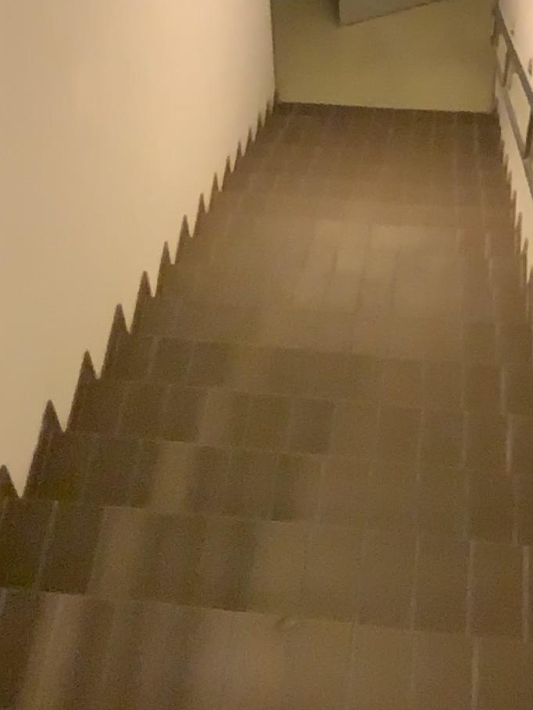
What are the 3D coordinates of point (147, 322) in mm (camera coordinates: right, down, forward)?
(-346, -94, 3650)

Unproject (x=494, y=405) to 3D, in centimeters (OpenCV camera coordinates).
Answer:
(57, 13, 315)

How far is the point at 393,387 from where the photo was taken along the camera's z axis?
3.28 m

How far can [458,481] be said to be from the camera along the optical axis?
2.77m

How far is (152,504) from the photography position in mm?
2684

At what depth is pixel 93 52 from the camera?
3.07m

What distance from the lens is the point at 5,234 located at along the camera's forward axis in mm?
2524

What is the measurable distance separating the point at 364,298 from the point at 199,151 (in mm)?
1078

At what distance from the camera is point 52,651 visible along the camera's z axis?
2.18 metres

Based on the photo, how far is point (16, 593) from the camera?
91.7 inches

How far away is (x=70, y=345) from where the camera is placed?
312 centimetres

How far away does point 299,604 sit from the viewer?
2.34m

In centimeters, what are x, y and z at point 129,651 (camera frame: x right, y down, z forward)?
(-24, 52, 222)
